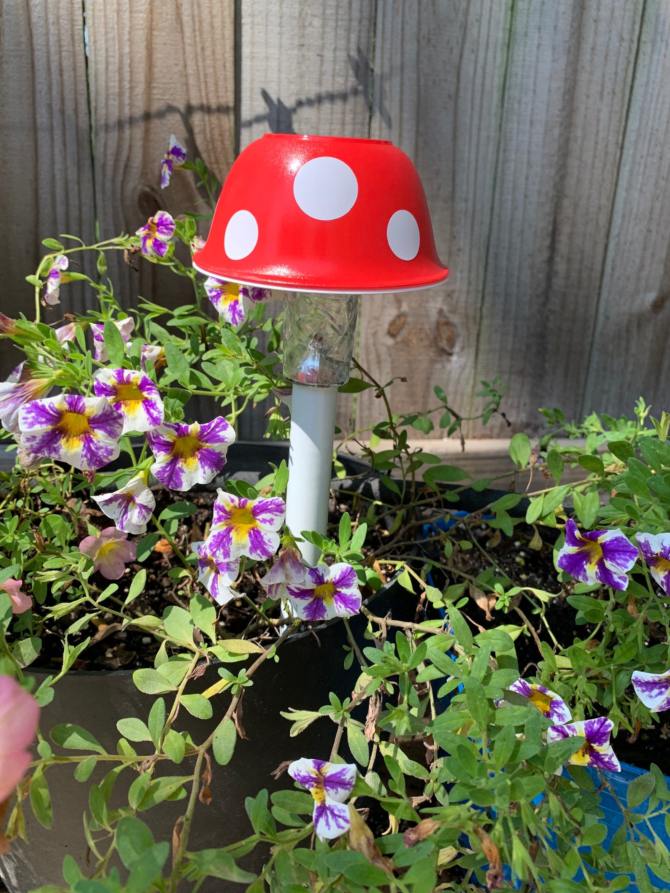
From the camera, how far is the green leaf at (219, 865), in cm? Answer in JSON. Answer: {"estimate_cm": 41.7}
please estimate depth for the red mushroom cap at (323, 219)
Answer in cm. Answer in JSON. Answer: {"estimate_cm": 49.6}
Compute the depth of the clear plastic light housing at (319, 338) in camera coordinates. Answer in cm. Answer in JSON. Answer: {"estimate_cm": 57.6}
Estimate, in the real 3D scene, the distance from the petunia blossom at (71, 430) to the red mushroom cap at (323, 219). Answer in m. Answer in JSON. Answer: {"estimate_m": 0.170}
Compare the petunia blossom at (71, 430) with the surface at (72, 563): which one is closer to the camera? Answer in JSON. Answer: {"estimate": "petunia blossom at (71, 430)"}
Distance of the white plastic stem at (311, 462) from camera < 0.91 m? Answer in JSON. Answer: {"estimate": true}
